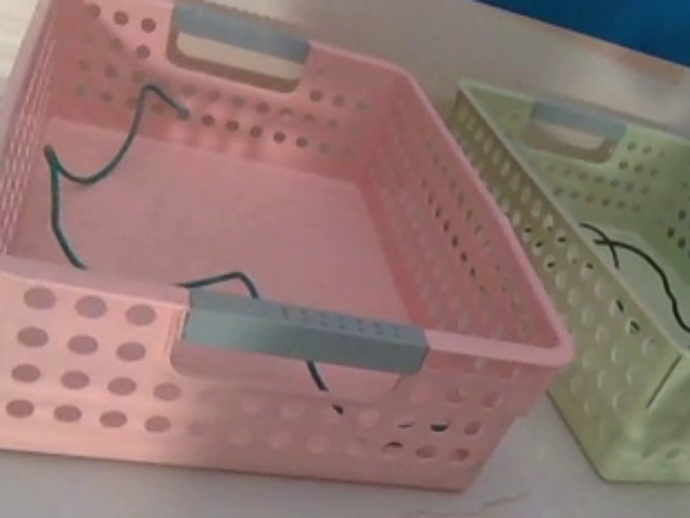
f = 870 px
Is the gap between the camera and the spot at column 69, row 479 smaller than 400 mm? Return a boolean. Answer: true
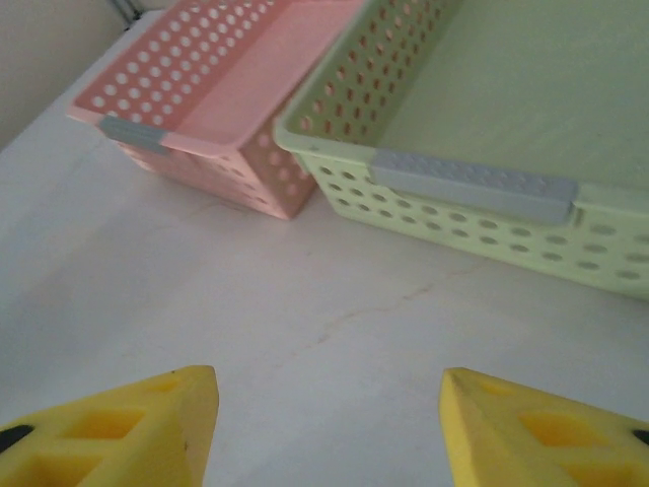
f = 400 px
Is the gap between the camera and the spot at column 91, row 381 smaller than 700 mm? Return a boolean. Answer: true
